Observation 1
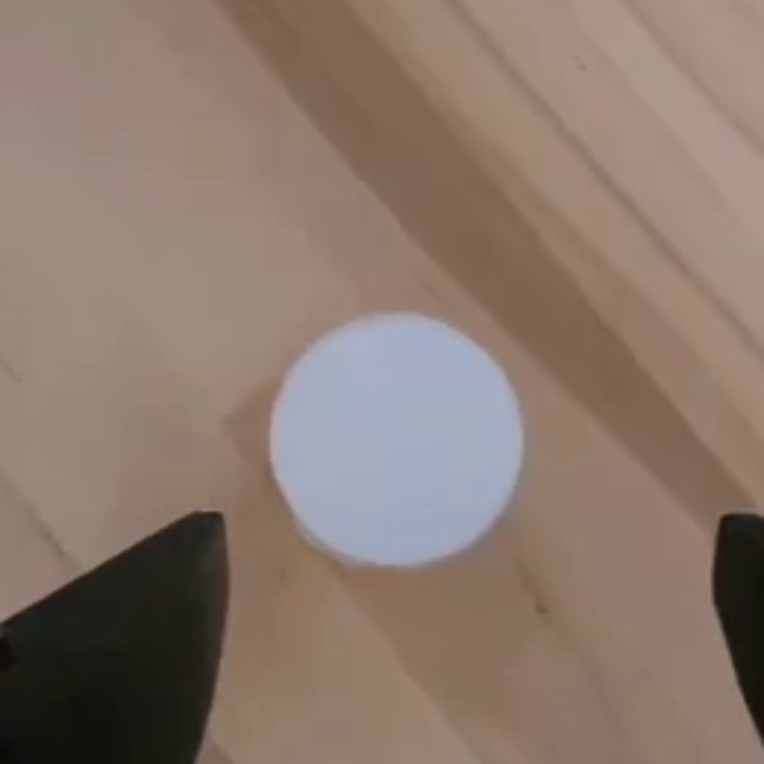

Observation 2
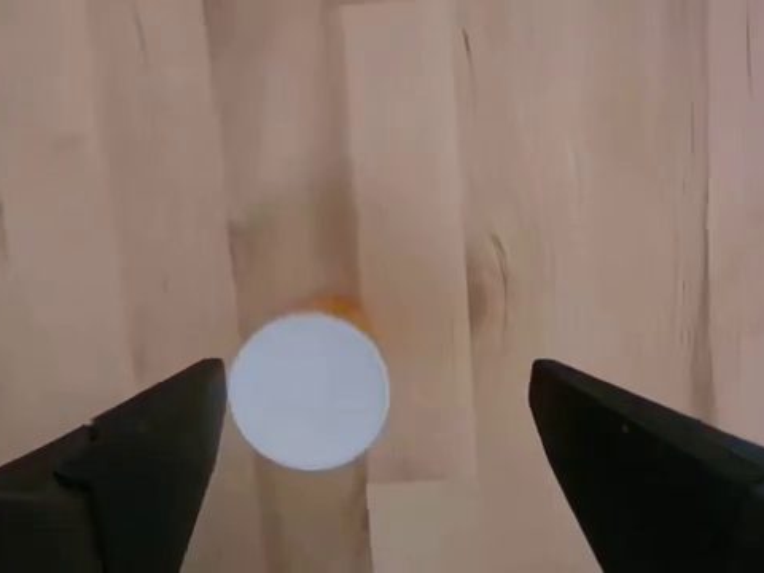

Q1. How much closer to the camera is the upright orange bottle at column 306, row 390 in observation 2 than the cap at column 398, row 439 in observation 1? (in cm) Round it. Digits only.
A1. 3

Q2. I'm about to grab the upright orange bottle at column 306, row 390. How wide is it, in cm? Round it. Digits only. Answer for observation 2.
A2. 4

